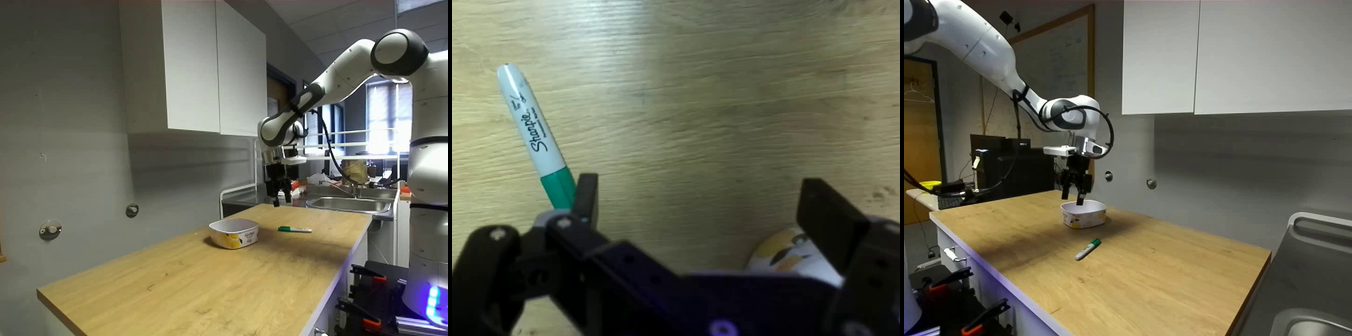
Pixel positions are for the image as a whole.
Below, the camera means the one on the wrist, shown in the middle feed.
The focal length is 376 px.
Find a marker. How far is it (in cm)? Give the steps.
Pixel: (532, 122)
Opposite edges: (524, 142), (550, 130)
Apparent size = sqrt((550 - 524)^2 + (142 - 130)^2) = 29 px
True size ≈ 2.2 cm
Depth = focal length * true size / apparent size = 376 * 2.2 / 29 = 28.5 cm
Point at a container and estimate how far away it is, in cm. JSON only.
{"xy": [774, 253], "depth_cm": 27.9}
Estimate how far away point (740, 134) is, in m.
0.297
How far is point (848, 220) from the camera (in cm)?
12.6
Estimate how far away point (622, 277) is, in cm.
8.6
